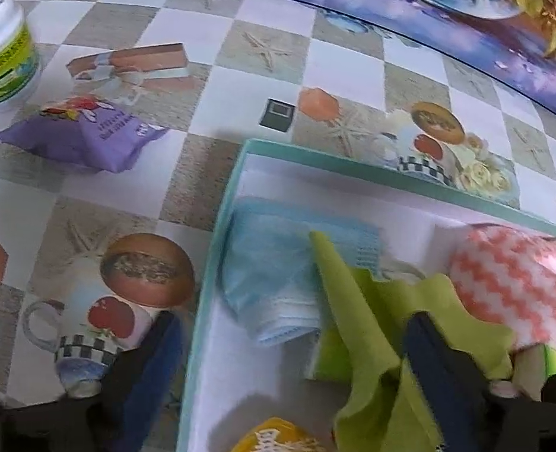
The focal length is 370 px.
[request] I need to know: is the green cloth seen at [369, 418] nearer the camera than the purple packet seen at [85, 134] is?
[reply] Yes.
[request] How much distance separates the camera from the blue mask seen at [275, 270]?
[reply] ~16.5 cm.
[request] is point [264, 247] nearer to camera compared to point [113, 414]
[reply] No.
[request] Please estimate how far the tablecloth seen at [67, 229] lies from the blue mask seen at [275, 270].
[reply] ~12.2 cm.
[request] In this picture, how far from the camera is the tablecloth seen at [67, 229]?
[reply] ~18.4 cm.
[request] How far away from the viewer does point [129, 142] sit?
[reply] ~18.7 cm.
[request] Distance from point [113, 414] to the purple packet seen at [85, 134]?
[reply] ~14.7 cm.
